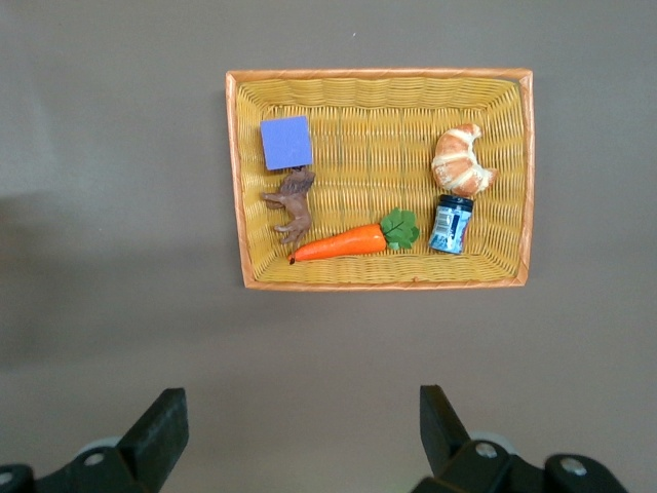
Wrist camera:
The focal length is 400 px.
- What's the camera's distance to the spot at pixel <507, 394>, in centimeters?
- roughly 60.7cm
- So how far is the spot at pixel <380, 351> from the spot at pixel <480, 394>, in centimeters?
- roughly 17.2cm
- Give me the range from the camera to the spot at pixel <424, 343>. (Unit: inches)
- roughly 23.4in
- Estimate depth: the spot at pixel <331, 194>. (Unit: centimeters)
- roughly 57.4cm
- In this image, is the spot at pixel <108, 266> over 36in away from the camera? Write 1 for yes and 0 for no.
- 0
